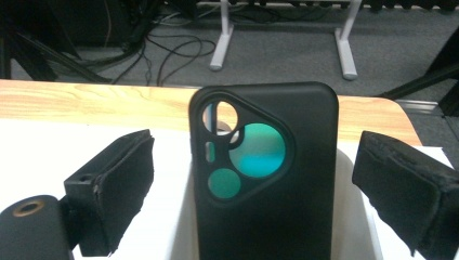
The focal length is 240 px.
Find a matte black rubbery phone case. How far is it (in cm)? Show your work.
Position in the image: (265, 215)
Opposite edges: (193, 171), (333, 171)
Apparent span = 333 − 193 = 140 px
True span ≈ 7.5 cm
Depth = focal length × true span / apparent span = 240 × 7.5 / 140 = 12.9 cm
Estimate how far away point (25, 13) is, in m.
1.104
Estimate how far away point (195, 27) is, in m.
1.706
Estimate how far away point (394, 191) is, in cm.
7.1
